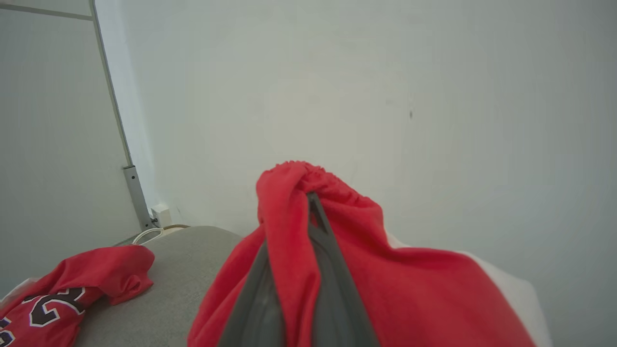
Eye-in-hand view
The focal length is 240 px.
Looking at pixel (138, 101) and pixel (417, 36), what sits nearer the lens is pixel (417, 36).
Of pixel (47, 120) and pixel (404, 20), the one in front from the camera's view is pixel (404, 20).
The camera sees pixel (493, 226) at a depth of 317 millimetres.
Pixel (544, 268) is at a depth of 293 millimetres.
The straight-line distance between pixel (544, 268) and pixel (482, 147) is 176 millimetres.
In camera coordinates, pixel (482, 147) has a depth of 302 millimetres.
